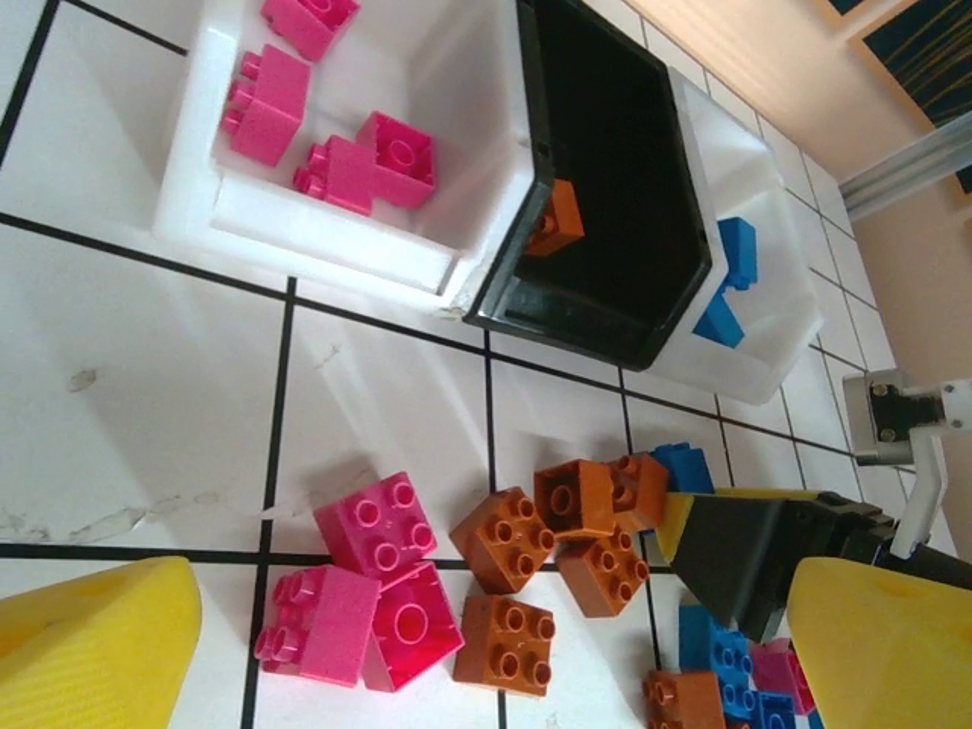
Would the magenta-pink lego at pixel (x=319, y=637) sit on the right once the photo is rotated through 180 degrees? yes
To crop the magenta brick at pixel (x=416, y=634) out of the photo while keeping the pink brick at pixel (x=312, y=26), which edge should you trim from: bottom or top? bottom
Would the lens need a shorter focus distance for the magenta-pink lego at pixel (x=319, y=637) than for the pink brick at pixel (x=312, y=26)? yes
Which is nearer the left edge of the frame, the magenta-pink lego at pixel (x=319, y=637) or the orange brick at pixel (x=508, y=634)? the magenta-pink lego
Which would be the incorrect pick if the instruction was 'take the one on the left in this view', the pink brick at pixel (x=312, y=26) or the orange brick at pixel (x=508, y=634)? the orange brick
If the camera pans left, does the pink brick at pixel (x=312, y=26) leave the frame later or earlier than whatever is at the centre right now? later
